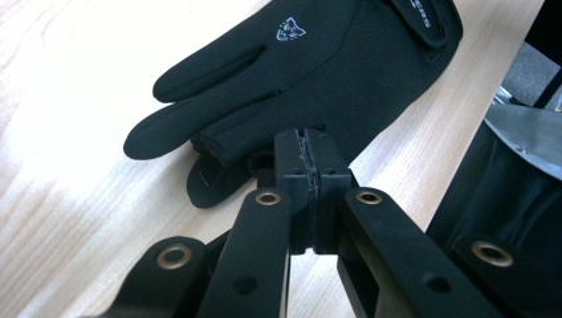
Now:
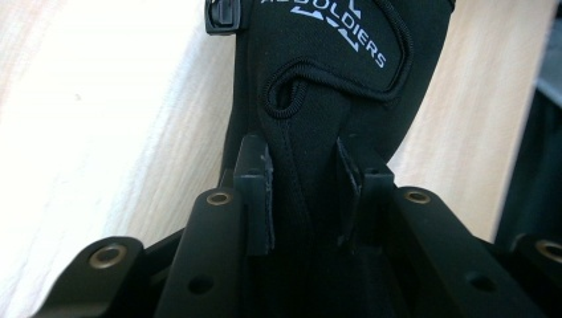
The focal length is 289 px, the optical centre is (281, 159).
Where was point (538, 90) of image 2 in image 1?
[495, 106]
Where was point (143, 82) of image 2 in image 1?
[234, 16]
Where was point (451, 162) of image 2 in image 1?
[426, 131]
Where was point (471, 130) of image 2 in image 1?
[444, 115]
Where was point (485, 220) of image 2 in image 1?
[444, 178]
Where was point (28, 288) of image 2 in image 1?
[122, 113]
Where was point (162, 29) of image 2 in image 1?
out of view
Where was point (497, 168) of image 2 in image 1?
[458, 146]
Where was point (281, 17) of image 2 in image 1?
out of view
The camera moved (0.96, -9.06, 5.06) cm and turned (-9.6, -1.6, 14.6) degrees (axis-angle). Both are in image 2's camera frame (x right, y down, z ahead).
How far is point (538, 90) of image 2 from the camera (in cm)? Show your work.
In image 1: (495, 106)
Lens distortion: small
Without the rotation = (495, 106) rotated by (9.6, 1.6, -14.6) degrees = (493, -7)
Parallax in y = -7 − 90 = -97 px
Pixels from centre = -7 − 159 = -166 px
Depth = (focal length × move down − pixels from centre × move ahead) ÷ parallax = (289 × (-9.06) − (-166) × 5.06) ÷ (-97) = (-2618.34 − (-839.96)) ÷ (-97) = -1778.38 ÷ (-97) = 18.3 cm
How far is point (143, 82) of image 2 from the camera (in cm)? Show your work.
In image 1: (234, 16)
Lens distortion: small
Without the rotation = (234, 16) rotated by (9.6, 1.6, -14.6) degrees = (194, -31)
Parallax in y = -31 − 82 = -113 px
Pixels from centre = -31 − 159 = -190 px
Depth = (focal length × move down − pixels from centre × move ahead) ÷ parallax = (289 × (-9.06) − (-190) × 5.06) ÷ (-113) = (-2618.34 − (-961.4)) ÷ (-113) = -1656.94 ÷ (-113) = 14.7 cm
